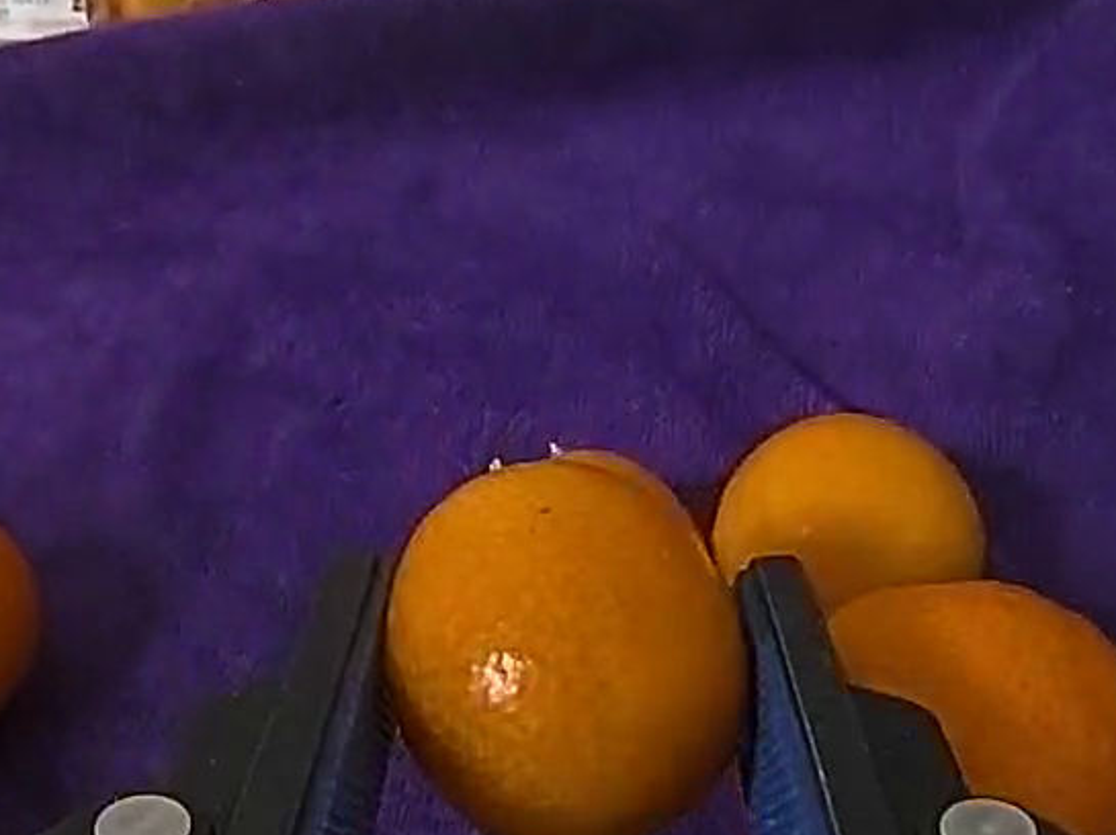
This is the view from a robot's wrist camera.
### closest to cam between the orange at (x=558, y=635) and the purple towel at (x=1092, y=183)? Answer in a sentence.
It's the orange.

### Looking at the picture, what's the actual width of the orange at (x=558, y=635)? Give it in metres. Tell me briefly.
The orange at (x=558, y=635): about 0.029 meters.

